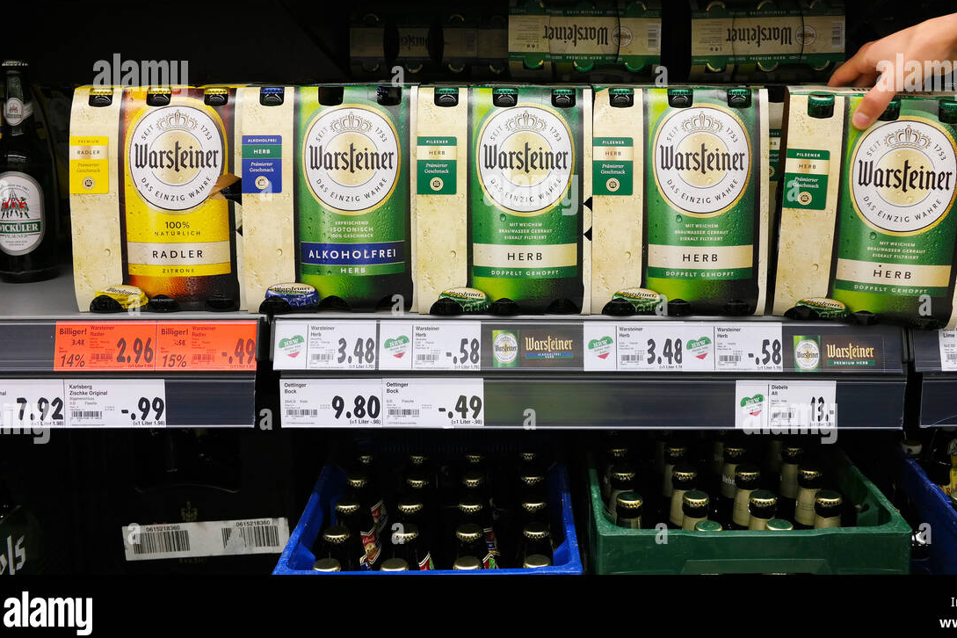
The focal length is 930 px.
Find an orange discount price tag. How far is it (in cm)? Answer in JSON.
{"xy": [106, 345], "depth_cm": 86.8}
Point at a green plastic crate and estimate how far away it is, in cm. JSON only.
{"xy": [758, 547], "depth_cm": 92.9}
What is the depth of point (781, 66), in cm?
109.9
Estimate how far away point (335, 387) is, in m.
0.869
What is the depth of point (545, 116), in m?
0.903
